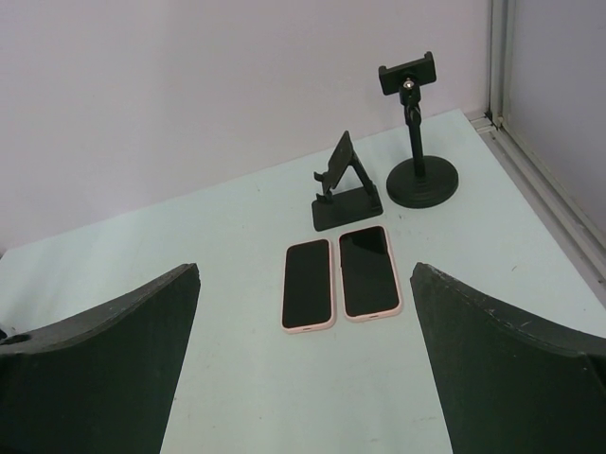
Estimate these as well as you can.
Input: How far does point column 481, row 56 lie from the point of view of this shot? Roughly is fine.
Output: 0.64 m.
Input: Determine whether point column 455, row 188 is located at a distance greater than 1 m from the camera. Reply YES or NO.
Output: NO.
Input: Check: point column 421, row 285 nearer than 0.3 m to camera? Reply YES or NO.
Output: YES.
Input: Would you say point column 88, row 389 is behind point column 117, row 78, depth-wise, from the camera's view? Reply YES or NO.
Output: NO.
